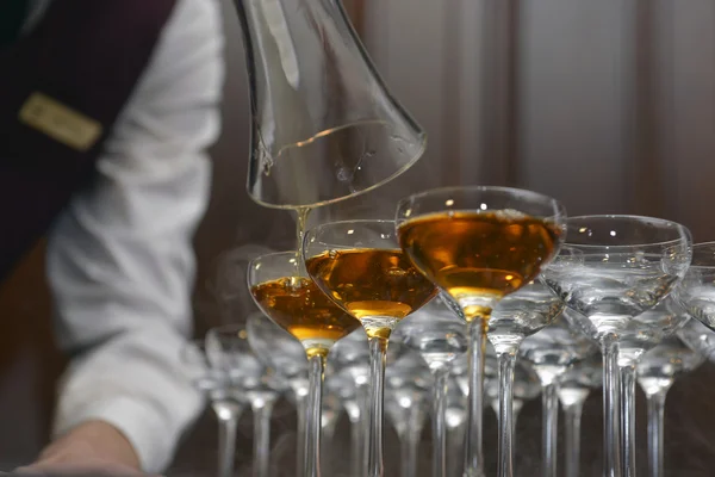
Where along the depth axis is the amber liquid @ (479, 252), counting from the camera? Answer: 80.4 centimeters.
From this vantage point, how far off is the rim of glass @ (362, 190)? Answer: 82.5 centimeters.
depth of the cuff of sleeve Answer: 110.8 centimeters.
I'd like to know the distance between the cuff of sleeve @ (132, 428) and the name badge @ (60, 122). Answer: 28.5 centimeters.
